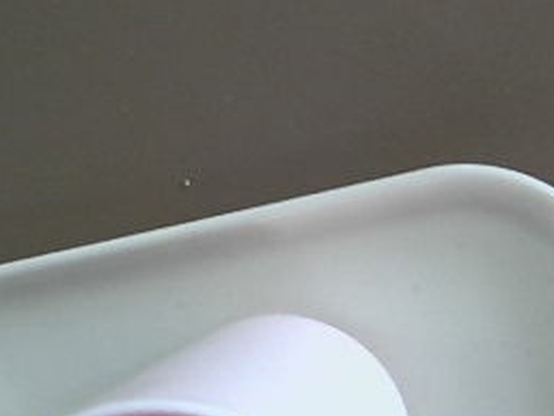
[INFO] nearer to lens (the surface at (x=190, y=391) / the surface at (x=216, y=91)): The surface at (x=190, y=391)
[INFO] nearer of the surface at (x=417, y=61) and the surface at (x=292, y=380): The surface at (x=292, y=380)
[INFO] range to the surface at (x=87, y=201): 241 mm
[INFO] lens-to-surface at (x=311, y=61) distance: 223 mm
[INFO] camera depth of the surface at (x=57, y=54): 236 mm
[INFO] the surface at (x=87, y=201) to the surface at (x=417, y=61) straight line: 86 mm
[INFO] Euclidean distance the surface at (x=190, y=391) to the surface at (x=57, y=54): 105 mm
